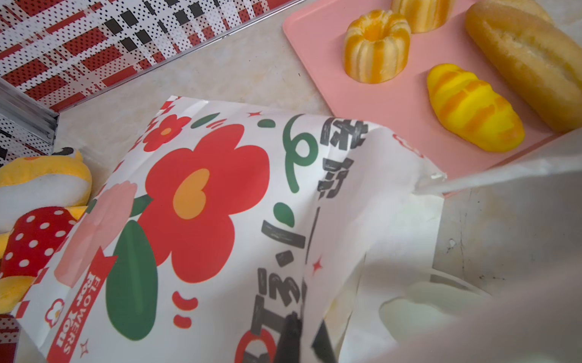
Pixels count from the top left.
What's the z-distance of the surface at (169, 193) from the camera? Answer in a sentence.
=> Its depth is about 171 mm.
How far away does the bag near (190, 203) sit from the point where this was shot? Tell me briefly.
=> Around 161 mm.
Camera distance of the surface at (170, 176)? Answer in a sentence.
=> It's roughly 178 mm from the lens.
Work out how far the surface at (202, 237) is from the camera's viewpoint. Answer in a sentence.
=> I'd say 147 mm.
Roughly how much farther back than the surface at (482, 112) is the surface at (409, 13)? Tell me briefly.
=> 97 mm farther.
